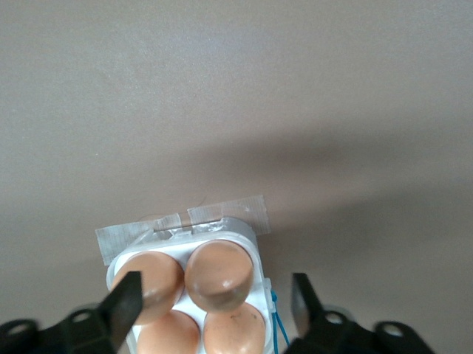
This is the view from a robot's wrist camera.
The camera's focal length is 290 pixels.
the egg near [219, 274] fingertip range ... 0.6 cm
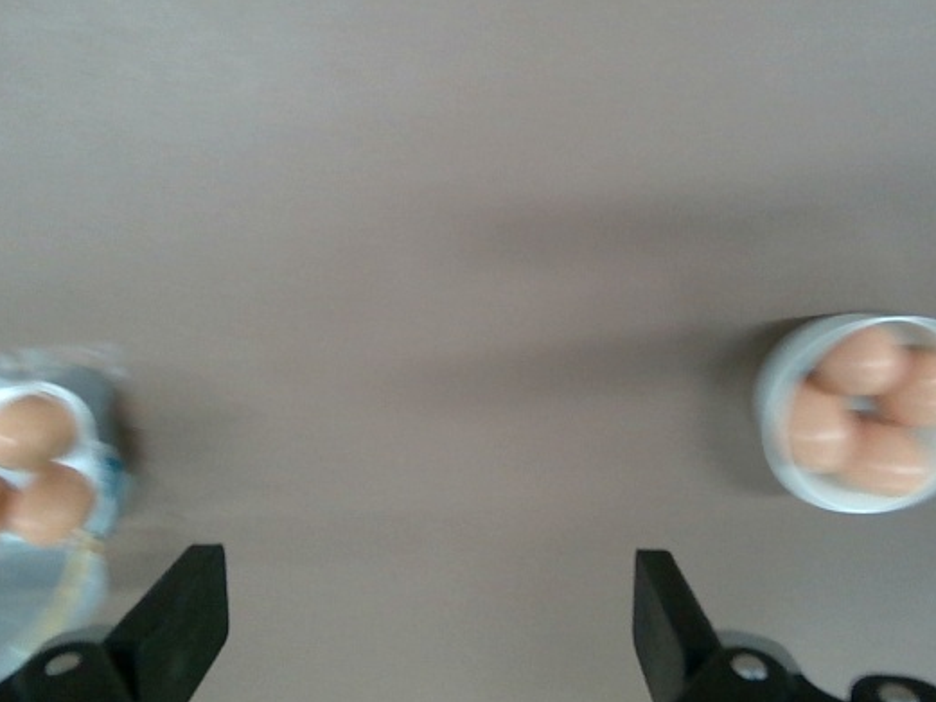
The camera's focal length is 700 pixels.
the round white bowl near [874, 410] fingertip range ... 33.6 cm
